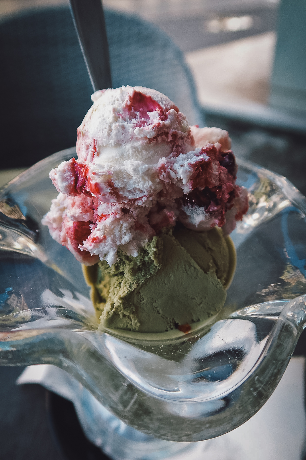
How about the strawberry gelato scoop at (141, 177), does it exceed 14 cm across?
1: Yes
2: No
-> 2
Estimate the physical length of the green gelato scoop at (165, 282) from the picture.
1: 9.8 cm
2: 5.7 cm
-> 2
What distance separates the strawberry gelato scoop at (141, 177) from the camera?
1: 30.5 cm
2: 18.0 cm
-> 2
